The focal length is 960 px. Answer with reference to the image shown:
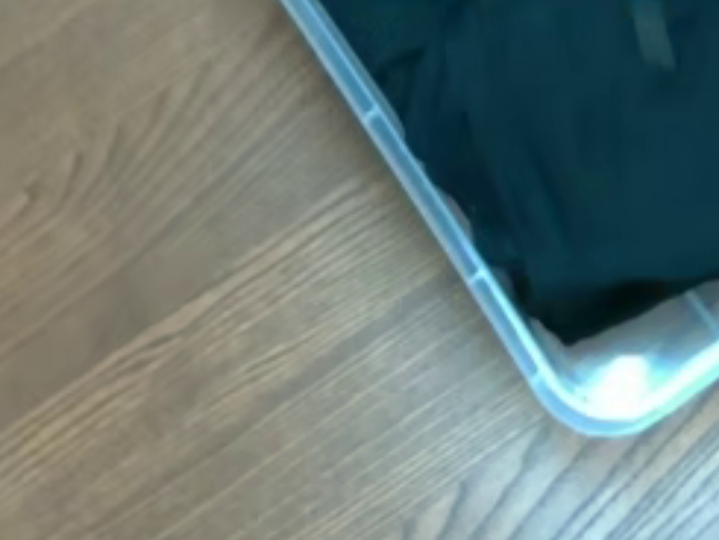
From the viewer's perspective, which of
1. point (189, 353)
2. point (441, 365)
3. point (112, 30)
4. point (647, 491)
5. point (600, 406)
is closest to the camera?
point (600, 406)

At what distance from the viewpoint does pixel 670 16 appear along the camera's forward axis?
358 millimetres

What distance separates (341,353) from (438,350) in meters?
0.050

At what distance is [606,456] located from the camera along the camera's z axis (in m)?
0.447

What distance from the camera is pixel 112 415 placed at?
1.697ft

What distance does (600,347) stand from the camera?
44.6 cm

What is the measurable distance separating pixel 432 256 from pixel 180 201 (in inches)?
5.90

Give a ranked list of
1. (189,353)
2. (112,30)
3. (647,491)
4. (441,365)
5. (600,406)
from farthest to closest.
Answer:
(112,30) → (189,353) → (441,365) → (647,491) → (600,406)

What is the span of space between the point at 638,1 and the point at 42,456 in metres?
0.378

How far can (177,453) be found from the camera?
502mm

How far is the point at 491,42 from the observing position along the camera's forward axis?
0.361m

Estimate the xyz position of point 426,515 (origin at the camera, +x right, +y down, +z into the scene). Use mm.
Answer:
(33, 114, 461)

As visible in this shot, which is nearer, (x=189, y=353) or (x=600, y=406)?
(x=600, y=406)

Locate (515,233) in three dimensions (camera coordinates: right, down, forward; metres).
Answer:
(0.058, -0.014, 0.352)

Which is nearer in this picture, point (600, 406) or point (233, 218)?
point (600, 406)

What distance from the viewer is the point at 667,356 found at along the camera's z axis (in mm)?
440

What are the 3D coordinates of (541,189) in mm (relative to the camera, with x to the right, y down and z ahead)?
(68, -30, 351)

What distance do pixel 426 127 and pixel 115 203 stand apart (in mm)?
245

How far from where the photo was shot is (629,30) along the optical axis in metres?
0.351

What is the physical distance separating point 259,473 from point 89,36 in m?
0.293

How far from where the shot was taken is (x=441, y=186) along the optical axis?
368 millimetres

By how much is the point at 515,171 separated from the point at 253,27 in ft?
0.869
